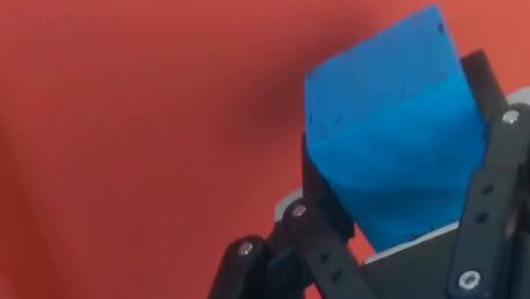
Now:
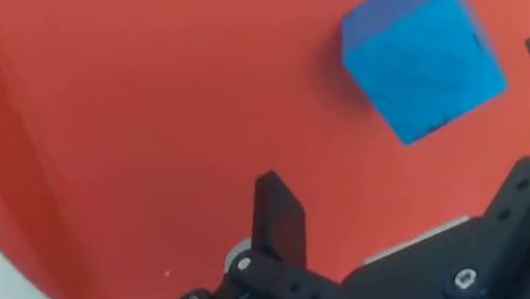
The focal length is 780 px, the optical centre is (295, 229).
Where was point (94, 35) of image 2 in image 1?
[107, 92]
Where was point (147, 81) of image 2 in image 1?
[163, 142]
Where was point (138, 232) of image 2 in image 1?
[140, 293]
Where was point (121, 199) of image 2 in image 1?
[125, 260]
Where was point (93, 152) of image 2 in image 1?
[97, 212]
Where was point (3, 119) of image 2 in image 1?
out of view
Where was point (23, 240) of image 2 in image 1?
out of view
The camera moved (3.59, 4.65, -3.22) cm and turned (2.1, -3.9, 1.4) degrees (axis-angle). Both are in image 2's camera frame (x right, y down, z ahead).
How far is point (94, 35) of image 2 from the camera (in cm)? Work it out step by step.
Same point in image 1: (107, 92)
Lens distortion: small
Corrected for the turn = (107, 92) rotated by (-2.1, 3.9, -1.4) degrees = (160, 127)
Disparity in y = 127 - 35 = 92 px
Pixels from centre = 127 - 229 = -102 px
Depth = (focal length * move down - pixels from centre * move ahead) / disparity = (780 * 4.65 - (-102) * (-3.22)) / 92 = (3627 - 328.44) / 92 = 3298.56 / 92 = 35.9 cm
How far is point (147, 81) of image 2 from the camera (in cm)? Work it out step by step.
Same point in image 1: (163, 142)
Lens distortion: small
Corrected for the turn = (163, 142) rotated by (-2.1, 3.9, -1.4) degrees = (216, 174)
Disparity in y = 174 - 81 = 93 px
Pixels from centre = 174 - 229 = -55 px
Depth = (focal length * move down - pixels from centre * move ahead) / disparity = (780 * 4.65 - (-55) * (-3.22)) / 93 = (3627 - 177.1) / 93 = 3449.9 / 93 = 37.1 cm
